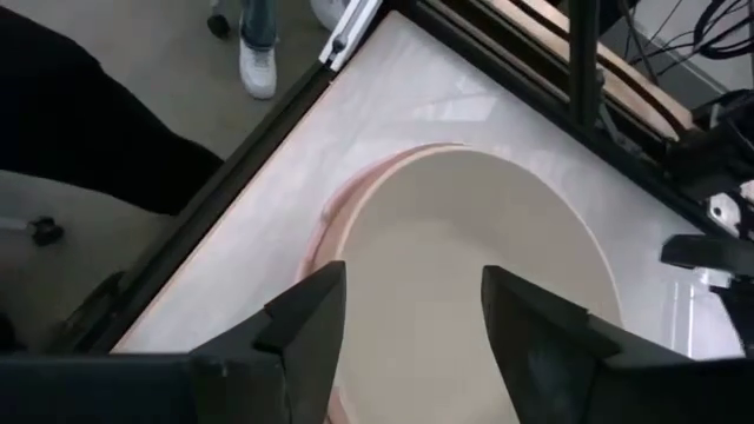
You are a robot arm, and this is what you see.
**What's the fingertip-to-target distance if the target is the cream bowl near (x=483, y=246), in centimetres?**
Looks like 14.8 centimetres.

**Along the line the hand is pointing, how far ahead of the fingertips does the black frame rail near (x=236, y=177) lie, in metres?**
Still 0.151 metres.

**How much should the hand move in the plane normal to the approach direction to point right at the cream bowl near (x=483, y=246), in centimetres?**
It's 5.7 centimetres right and 5.0 centimetres down.

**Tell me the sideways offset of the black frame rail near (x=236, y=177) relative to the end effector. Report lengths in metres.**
It's 0.105 metres left.

